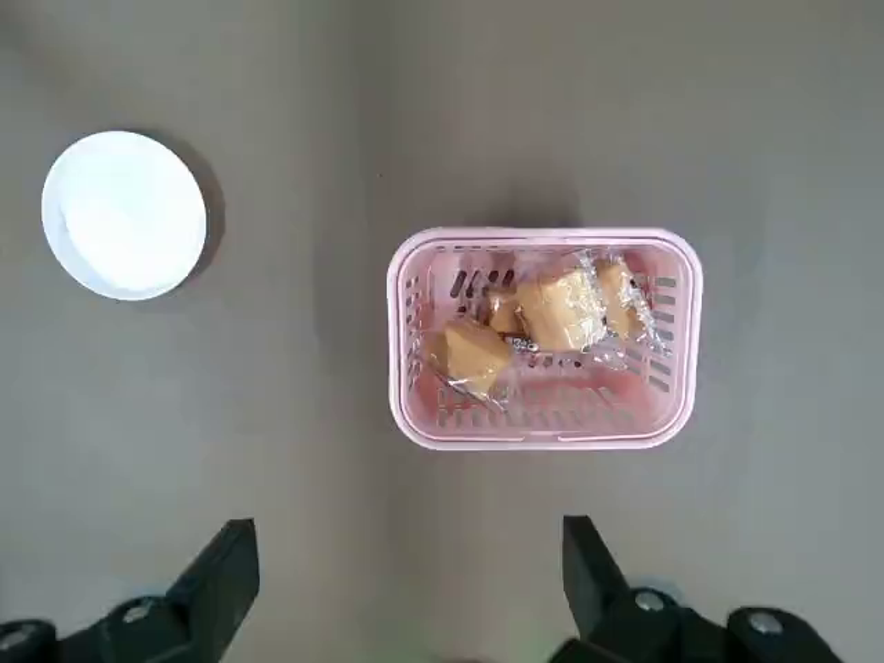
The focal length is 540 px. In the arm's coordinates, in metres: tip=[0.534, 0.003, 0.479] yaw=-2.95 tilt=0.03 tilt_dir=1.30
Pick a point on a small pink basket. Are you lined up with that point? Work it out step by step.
Small pink basket: pixel (543, 340)
Where the gripper would land: (441, 334)
Offset right in the image ≈ 0.103 m
Offset up in the image ≈ -0.009 m
Image right, in the arm's axes = (cos(yaw), sin(yaw)) = (cos(-2.95), sin(-2.95)) = (-0.982, -0.190)
Image up, in the arm's axes = (-sin(yaw), cos(yaw)) = (0.190, -0.982)
Move = offset right × image right + offset up × image up = 0.103 × (-0.982, -0.190) + (-0.009) × (0.190, -0.982) = (-0.103, -0.011) m
Goal = tip + move = (0.534, 0.003) + (-0.103, -0.011) = (0.431, -0.008) m
Distance to move = √((-0.103)² + (-0.011)²) = 0.104 m
Lined up (within 0.02 m)? 0.104 ≥ 0.02, so no
